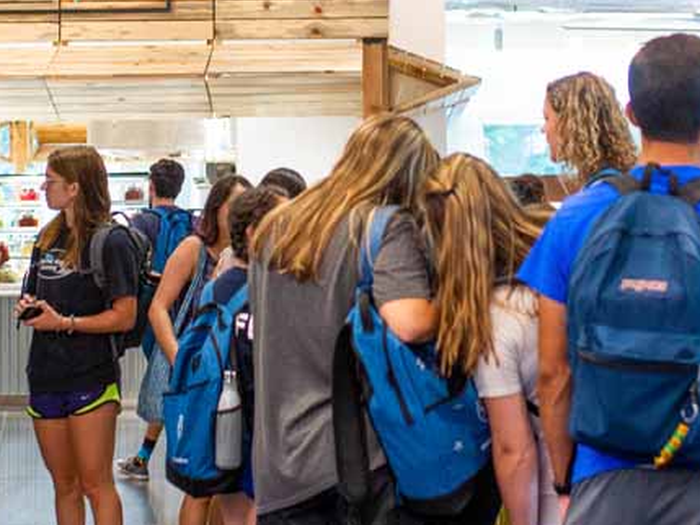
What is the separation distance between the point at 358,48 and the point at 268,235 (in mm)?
6429

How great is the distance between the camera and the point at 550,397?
2.35 meters

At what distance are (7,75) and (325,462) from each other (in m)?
6.92

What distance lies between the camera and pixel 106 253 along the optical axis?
191 inches

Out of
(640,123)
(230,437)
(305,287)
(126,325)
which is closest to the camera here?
(640,123)

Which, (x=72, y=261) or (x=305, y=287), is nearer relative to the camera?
(x=305, y=287)

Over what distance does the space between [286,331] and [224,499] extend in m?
1.37

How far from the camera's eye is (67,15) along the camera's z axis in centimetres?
940

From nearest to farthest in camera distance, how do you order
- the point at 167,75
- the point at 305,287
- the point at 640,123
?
the point at 640,123
the point at 305,287
the point at 167,75

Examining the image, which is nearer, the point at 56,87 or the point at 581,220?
the point at 581,220

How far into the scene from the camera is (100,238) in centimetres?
486

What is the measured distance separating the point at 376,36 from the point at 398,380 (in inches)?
265

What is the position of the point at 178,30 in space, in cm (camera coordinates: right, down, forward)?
(-111, -152, 929)

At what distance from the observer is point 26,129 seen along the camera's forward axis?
13.5m

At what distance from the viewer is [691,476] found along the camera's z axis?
7.04 ft

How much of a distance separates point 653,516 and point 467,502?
1.84ft

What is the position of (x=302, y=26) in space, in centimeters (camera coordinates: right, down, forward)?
(-30, -154, 921)

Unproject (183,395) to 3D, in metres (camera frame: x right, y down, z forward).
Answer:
(-0.39, 0.32, 3.44)

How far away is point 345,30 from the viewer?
9.15 metres

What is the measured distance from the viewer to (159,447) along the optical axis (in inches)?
368

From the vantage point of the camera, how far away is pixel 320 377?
2715mm

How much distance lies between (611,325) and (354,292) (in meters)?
0.71

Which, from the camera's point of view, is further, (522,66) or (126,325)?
(522,66)
